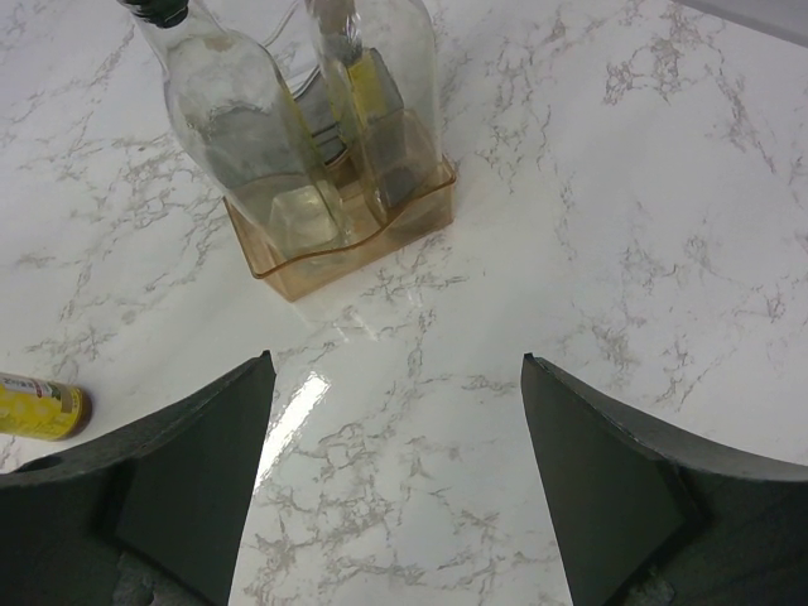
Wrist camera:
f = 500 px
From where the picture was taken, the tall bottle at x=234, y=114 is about 23.5 centimetres away.
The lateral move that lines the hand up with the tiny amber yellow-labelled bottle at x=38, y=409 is 25.6 centimetres left.
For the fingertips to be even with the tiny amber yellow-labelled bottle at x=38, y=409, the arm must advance 8.9 centimetres.
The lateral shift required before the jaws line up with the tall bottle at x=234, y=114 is 7.7 centimetres left.
